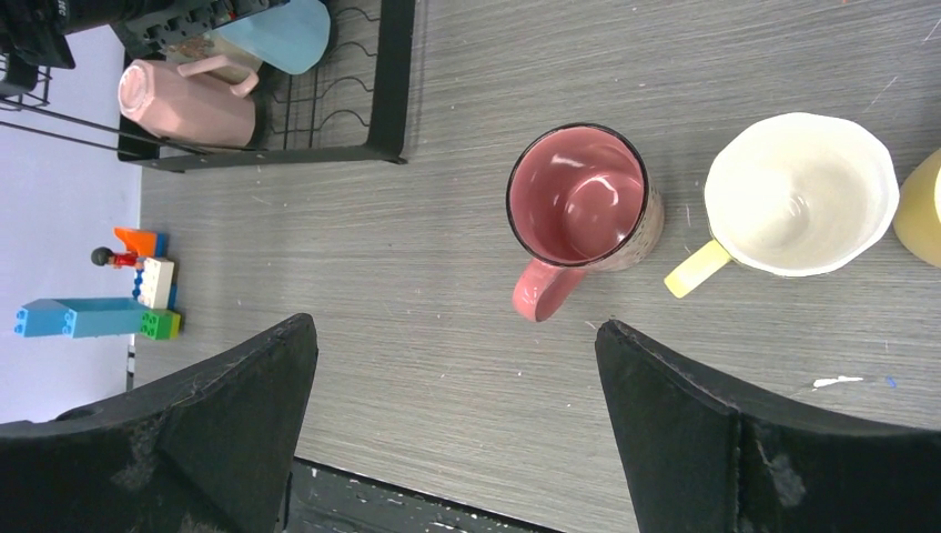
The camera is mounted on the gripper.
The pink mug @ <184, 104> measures 8 cm across.
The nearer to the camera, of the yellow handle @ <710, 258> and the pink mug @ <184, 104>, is the yellow handle.
